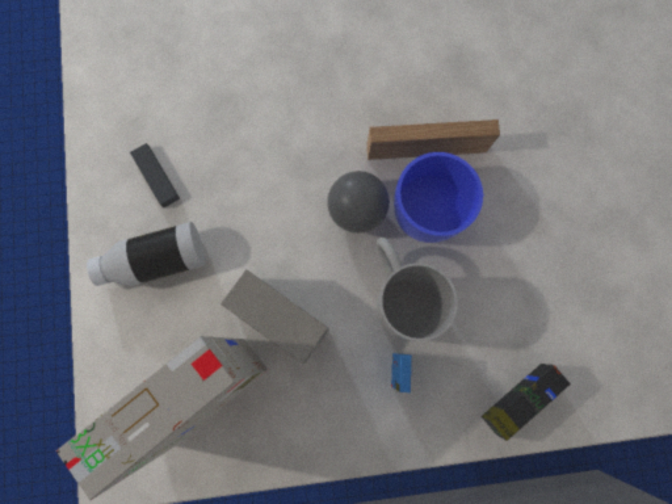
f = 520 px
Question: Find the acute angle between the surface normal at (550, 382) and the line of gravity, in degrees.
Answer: 0°

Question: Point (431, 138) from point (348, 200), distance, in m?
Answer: 0.11 metres

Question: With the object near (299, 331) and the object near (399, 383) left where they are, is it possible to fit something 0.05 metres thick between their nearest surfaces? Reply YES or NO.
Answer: YES

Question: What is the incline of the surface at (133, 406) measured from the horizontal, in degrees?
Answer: 0°

